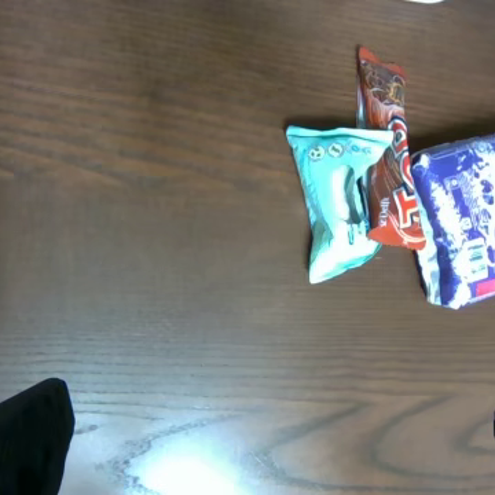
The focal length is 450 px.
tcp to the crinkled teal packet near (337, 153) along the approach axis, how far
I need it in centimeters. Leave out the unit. 27.3
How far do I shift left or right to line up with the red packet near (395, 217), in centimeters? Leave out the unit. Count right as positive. 8.6
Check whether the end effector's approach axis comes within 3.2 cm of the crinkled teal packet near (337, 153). no
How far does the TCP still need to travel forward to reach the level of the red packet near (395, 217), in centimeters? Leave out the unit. 24.3
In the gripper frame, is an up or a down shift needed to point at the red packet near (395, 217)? down
